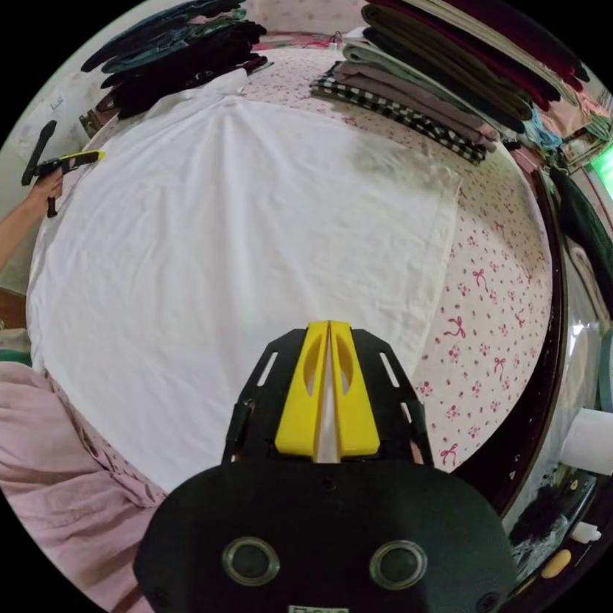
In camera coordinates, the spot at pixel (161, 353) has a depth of 6 inches.
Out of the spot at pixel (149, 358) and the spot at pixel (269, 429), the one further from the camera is the spot at pixel (149, 358).
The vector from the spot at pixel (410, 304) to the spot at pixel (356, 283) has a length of 2 inches.
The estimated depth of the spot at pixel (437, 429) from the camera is 6 inches.
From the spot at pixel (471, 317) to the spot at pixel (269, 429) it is 9 inches.
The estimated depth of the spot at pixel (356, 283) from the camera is 7 inches.
